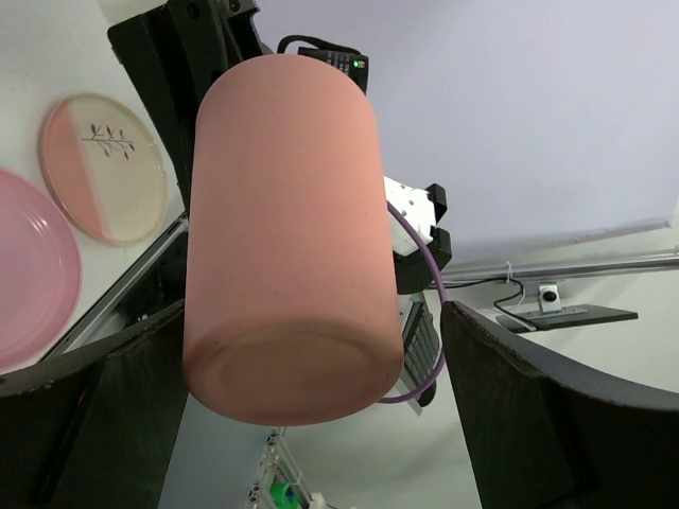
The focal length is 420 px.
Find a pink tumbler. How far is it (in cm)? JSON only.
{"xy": [293, 341], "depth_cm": 9.9}
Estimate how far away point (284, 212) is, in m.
0.113
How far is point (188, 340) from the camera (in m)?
0.104
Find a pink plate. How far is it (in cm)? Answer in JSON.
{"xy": [40, 269], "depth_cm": 46.1}
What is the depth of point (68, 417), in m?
0.076
